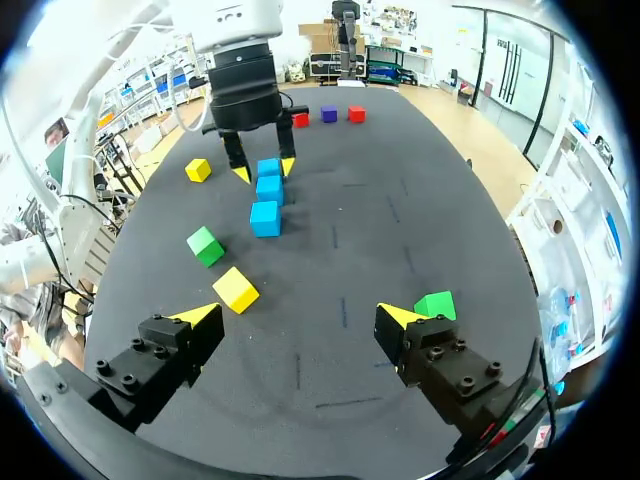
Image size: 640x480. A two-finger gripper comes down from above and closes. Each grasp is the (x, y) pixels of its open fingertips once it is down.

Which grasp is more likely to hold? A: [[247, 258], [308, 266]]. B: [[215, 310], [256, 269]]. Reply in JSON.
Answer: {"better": "B", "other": "misses"}

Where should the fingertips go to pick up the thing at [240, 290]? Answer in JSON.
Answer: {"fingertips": [[218, 315], [267, 278]]}

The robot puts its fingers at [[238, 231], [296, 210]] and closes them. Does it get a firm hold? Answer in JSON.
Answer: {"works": true}

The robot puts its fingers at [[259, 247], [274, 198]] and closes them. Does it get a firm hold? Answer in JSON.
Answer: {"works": false, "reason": "blocked"}

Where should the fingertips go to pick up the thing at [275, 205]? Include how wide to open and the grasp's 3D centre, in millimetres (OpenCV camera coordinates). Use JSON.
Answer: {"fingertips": [[247, 225], [289, 222]], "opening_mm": 53, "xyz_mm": [-46, -10, 254]}

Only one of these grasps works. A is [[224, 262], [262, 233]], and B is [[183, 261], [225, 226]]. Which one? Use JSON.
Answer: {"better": "B", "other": "misses"}

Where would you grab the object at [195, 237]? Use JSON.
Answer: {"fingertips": [[193, 263], [224, 237]]}

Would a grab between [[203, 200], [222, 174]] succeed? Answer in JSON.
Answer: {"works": false, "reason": "misses"}

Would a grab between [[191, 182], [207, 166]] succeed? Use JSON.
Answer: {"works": true}

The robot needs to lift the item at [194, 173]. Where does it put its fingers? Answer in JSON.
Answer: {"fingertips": [[186, 176], [215, 168]]}

